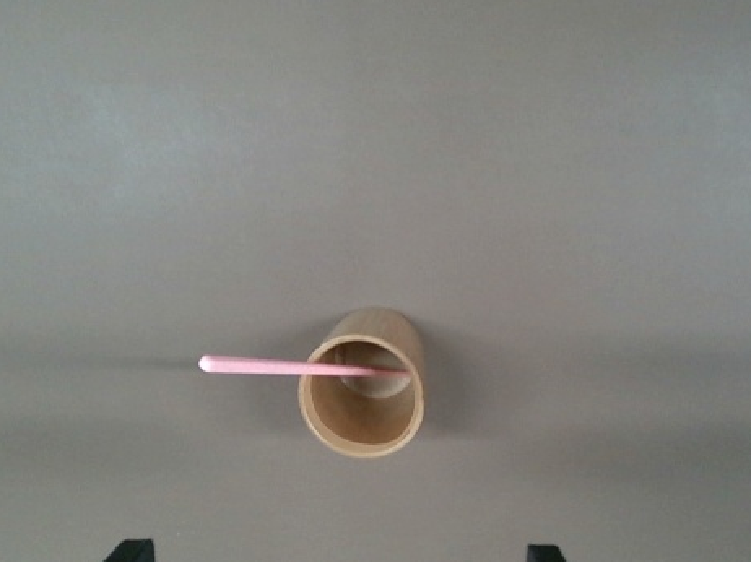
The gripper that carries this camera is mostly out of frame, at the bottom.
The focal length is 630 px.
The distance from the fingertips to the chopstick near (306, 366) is 23.2 centimetres.
